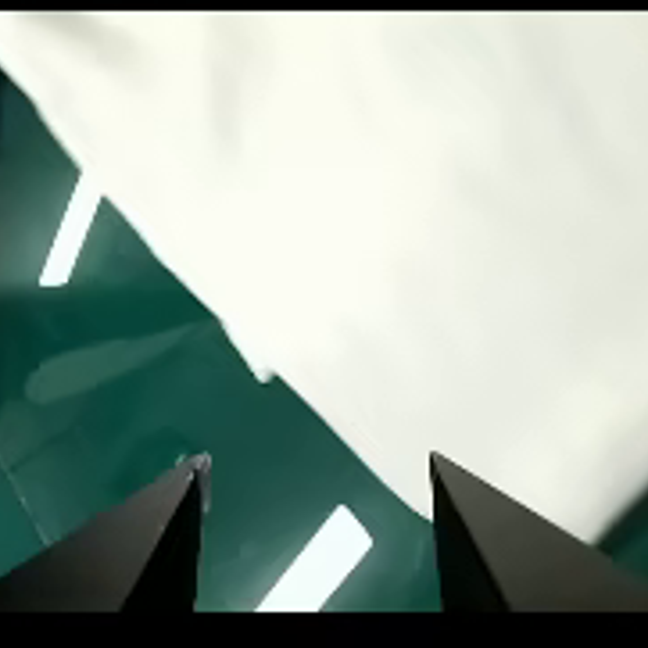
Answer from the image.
Q: How much further from the lens than the spot at (610, 588) is the spot at (91, 284) in centimetres? Just the number.
A: 32.5
Q: How far is the spot at (159, 259) from me, looking through this camera in centimetres? Just the number.
A: 39.6
Q: If I'm looking through this camera, how far away is the spot at (588, 324) in centimetres? Just the number.
A: 25.9
Q: Checking: how far is the spot at (105, 213) from my camera right now in centimetres? Just the number.
A: 42.1
